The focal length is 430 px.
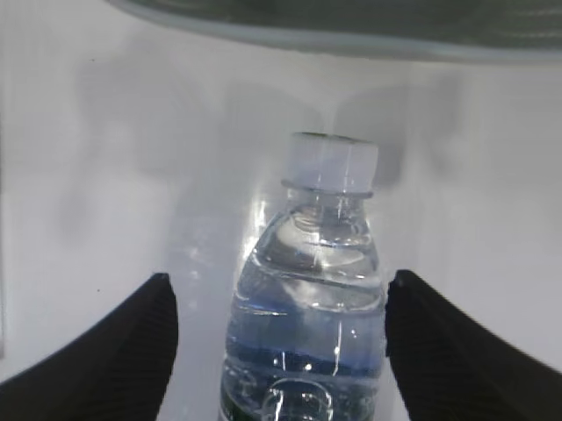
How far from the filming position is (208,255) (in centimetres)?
19.6

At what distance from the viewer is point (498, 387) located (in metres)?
0.066

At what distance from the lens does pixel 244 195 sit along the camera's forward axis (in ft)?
0.622

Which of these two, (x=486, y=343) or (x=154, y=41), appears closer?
(x=486, y=343)

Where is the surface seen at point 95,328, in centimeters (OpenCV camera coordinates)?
(-3.8, 2.7, 8.8)

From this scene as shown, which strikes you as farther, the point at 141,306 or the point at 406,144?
the point at 406,144

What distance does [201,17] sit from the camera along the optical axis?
0.582ft

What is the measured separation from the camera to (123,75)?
0.185 metres

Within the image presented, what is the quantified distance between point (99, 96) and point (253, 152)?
70mm

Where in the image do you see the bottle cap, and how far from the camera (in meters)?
(333, 162), 0.143 meters

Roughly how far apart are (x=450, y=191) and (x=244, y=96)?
0.096 meters

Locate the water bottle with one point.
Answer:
[307,297]

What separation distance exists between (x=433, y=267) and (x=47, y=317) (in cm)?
18.1

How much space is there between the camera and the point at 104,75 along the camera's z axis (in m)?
0.185

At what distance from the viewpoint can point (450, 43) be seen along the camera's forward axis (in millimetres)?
171

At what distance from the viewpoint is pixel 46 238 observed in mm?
201

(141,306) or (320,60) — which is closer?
(141,306)

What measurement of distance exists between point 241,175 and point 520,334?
14.1 centimetres

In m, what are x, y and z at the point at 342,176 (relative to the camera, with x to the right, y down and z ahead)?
(0.020, -0.006, 0.143)
